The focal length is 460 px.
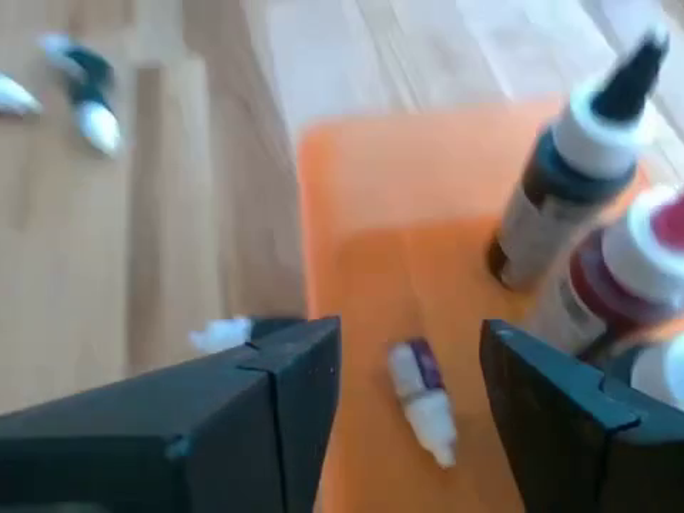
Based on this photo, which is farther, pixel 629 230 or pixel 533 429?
pixel 629 230

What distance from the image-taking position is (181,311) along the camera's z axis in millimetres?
216

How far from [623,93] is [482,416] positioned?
0.13m

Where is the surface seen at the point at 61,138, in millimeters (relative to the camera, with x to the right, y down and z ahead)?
(-158, -67, 271)

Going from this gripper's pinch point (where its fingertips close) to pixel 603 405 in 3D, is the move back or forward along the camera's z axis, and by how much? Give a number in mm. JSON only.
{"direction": "back", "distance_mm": 46}

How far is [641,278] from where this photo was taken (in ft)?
0.38

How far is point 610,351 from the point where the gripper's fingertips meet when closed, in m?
0.07

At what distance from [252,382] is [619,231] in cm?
10.8

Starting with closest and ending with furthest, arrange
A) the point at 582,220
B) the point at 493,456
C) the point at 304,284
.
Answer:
the point at 582,220 → the point at 493,456 → the point at 304,284

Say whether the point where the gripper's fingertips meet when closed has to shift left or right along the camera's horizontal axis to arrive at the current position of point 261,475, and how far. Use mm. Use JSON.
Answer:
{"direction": "left", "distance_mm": 27}

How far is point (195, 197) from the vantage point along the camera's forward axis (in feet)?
0.81

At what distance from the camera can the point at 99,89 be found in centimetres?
27.3

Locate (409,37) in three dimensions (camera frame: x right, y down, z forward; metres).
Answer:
(0.046, -0.147, 0.308)

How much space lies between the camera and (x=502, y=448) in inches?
7.09

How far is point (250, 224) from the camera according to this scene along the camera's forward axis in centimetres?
23.8

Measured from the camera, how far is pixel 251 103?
0.28 m

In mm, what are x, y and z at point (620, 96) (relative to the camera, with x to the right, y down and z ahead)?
(81, -46, 128)

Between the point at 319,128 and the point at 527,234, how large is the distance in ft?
0.46

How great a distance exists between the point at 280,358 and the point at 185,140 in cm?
22.3

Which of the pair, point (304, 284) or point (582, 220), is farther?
point (304, 284)

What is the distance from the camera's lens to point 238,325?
194mm

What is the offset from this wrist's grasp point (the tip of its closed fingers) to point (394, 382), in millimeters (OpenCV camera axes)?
(4, 35, 87)

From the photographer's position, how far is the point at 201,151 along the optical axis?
263mm

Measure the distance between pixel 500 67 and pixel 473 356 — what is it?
195 mm

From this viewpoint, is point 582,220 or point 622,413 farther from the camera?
point 582,220

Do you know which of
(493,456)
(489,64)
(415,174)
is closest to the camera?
(493,456)

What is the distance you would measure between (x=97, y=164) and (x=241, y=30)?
0.13 metres
